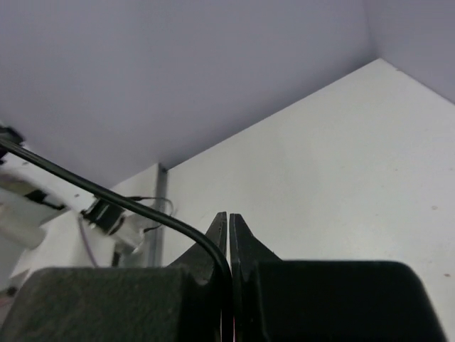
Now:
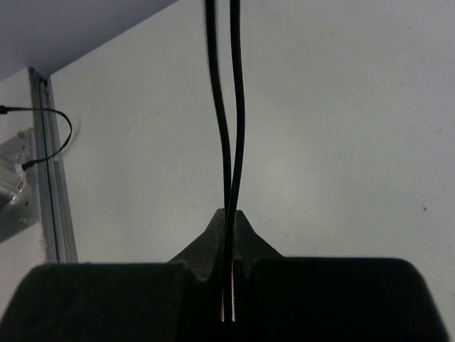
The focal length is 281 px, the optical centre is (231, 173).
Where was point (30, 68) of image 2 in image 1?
[159, 163]
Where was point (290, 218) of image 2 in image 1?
hidden
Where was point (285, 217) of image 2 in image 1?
hidden
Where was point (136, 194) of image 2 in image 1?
hidden
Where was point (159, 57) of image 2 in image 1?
[232, 167]
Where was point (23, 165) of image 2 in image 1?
[144, 229]
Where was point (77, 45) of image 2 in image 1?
[187, 150]
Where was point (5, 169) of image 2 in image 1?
[133, 230]
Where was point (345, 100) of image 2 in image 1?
[335, 221]
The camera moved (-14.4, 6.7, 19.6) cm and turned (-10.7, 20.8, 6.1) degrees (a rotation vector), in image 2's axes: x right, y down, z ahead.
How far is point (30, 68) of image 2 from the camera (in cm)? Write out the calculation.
Match in image 1: (159, 163)
Lens distortion: small
Without the rotation = (159, 163) rotated by (10.7, -20.8, -6.1) degrees = (25, 118)
Shift in y = 118 − 68 = 50 px
Pixels from centre = 118 − 173 = -55 px
Depth = (focal length × move down − pixels from centre × move ahead) ÷ shift = (281 × 6.7 − (-55) × 19.6) ÷ 50 = (1882.7 − (-1078)) ÷ 50 = 2960.7 ÷ 50 = 59.2 cm
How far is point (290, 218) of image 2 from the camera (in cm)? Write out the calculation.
Match in image 1: hidden, so can't triangulate
Depth by eye ≈ 29.8 cm
